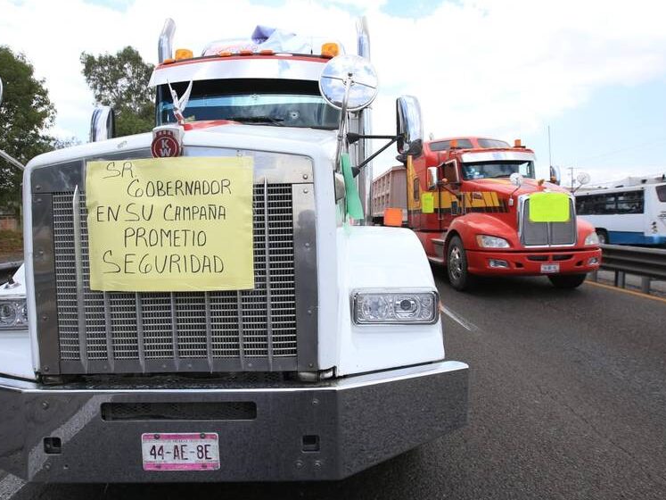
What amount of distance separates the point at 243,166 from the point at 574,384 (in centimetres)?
336

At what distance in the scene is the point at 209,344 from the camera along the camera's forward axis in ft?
6.81

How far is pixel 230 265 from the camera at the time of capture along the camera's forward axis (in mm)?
2028

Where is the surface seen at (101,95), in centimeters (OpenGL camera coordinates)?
(-1556, 1032, -3382)

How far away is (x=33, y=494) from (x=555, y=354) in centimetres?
433

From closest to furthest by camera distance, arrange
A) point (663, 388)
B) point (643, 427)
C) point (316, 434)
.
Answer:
point (316, 434) < point (643, 427) < point (663, 388)

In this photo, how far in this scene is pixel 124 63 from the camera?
33703 millimetres

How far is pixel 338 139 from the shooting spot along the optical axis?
2718 mm

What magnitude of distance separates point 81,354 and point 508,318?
5430 mm

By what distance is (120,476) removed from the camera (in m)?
1.96

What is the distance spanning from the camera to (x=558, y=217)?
24.9 feet

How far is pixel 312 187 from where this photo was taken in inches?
80.7

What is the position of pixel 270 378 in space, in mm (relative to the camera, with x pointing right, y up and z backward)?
(-263, -538, -2137)

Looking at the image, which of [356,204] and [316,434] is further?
[356,204]

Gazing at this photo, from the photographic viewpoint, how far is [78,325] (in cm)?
210

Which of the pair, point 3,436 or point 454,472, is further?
point 454,472

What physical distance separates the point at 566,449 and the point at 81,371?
2.64m

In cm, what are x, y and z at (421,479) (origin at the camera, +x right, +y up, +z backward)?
(46, -119, -265)

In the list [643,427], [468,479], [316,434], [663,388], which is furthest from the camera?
[663,388]

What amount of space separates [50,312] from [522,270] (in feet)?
21.7

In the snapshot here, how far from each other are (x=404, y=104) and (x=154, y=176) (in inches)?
86.4

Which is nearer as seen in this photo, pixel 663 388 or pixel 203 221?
pixel 203 221

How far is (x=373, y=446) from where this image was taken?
2.03 m
